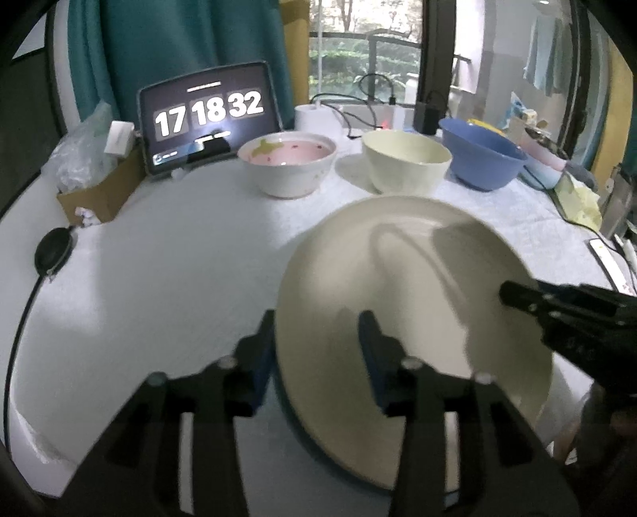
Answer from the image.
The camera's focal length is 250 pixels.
Work out how far the pink-lined bowl at (288, 167) is from the camera's viewpoint. Give it in cm. Answer in JSON.
Answer:
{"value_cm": 23.6}
is the blue bowl at (481, 159) closer than 38 centimeters to the camera
Answer in JSON.
Answer:
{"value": true}
The clock at (209, 115) from the blue bowl at (481, 159), distance? Give it in cm. Answer in JSON.
Answer:
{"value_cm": 43.6}
